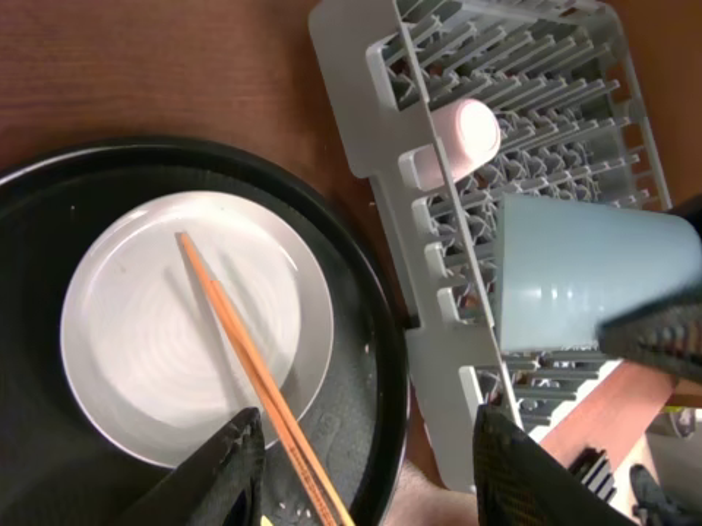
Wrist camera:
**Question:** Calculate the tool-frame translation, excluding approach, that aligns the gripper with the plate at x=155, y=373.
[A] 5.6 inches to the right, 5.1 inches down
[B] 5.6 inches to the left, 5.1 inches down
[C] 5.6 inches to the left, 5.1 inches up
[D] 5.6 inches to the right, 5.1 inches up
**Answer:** [B] 5.6 inches to the left, 5.1 inches down

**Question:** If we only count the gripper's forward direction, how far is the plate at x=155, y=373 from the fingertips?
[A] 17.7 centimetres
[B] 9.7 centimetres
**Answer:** [A] 17.7 centimetres

